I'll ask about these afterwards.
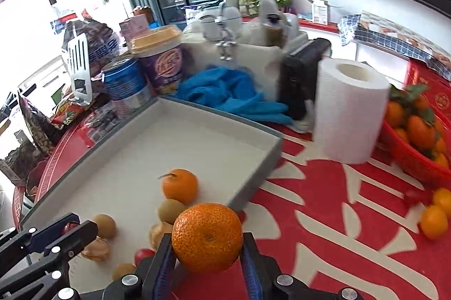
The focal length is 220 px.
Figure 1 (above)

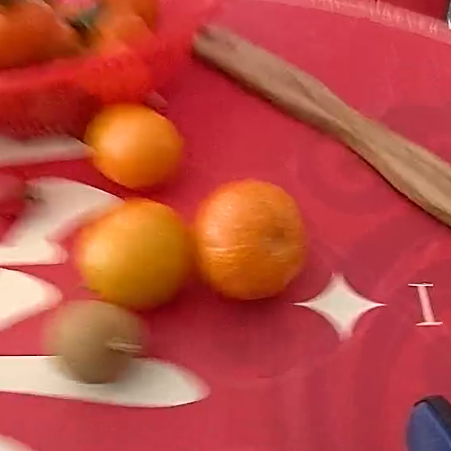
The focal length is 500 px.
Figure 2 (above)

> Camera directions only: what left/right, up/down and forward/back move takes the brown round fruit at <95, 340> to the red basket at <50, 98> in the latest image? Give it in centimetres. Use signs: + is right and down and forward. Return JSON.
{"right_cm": -3.3, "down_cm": -9.2, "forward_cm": 5.9}
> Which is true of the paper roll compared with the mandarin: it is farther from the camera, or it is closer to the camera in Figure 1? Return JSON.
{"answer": "farther"}
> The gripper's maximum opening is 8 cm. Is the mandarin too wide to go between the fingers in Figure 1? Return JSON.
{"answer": false}
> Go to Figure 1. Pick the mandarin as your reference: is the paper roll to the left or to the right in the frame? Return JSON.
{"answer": "right"}
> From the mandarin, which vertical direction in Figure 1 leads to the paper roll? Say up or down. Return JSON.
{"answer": "up"}
